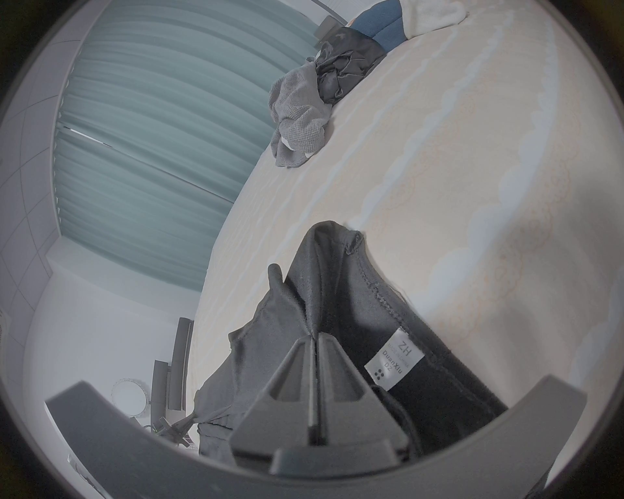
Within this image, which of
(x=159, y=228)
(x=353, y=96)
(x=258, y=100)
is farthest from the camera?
(x=159, y=228)

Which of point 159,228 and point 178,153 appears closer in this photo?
point 178,153

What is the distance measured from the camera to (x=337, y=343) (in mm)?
76

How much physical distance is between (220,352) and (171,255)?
209.3 centimetres

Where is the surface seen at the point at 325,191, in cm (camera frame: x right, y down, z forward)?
(1.5, -6.4, 17.7)

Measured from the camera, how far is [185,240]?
164.2cm

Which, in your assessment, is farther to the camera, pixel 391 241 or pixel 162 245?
pixel 162 245

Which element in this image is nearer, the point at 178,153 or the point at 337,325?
the point at 337,325

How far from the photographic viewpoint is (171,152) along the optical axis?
1044mm

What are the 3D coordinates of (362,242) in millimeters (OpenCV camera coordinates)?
(35, -5, 114)

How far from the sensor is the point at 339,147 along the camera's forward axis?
0.19 meters

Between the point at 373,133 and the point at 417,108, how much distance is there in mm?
50

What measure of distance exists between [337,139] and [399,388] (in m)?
0.26

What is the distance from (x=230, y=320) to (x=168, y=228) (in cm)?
188.8

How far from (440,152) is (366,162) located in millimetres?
67

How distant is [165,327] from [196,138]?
233.4 cm

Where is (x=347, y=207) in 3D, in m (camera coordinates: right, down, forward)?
(0.031, -0.036, 0.139)

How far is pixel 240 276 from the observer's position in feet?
1.05

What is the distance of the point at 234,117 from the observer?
40.81 inches

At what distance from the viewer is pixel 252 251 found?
12.18 inches

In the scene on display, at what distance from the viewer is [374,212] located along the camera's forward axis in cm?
11.5

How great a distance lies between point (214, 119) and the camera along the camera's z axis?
1003 millimetres

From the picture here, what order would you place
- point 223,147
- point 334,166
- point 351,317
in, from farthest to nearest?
point 223,147, point 334,166, point 351,317
